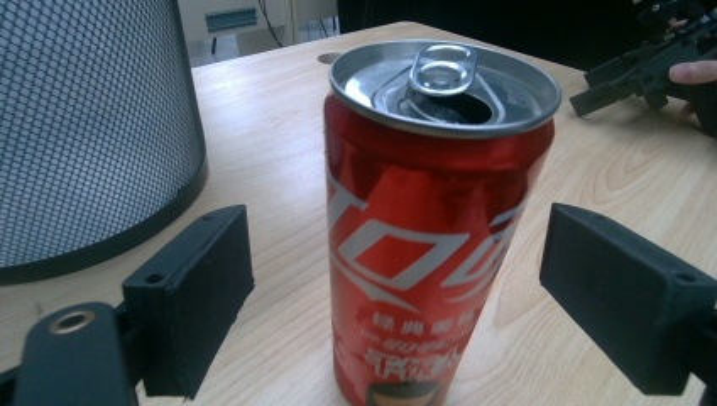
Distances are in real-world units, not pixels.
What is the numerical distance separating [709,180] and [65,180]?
1.662 feet

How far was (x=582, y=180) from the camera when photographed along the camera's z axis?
0.33 meters

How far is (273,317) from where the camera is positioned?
213 mm

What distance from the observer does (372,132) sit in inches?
3.30

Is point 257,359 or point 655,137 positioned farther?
point 655,137

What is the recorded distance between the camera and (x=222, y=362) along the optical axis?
19.1cm

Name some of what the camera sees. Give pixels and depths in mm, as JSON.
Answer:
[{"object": "can", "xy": [432, 229], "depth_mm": 93}]

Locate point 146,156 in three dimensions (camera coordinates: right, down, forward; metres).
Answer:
(-0.134, -0.030, 0.230)

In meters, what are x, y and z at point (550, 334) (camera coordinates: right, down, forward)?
(0.110, 0.075, 0.209)

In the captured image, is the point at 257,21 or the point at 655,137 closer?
the point at 655,137

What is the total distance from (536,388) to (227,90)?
43.3cm

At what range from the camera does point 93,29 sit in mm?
182

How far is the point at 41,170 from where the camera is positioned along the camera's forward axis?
0.19 m

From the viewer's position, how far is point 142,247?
247 millimetres

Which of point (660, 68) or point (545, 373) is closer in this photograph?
point (545, 373)

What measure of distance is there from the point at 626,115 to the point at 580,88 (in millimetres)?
82

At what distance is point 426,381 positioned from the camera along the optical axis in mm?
142

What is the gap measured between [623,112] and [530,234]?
294 mm
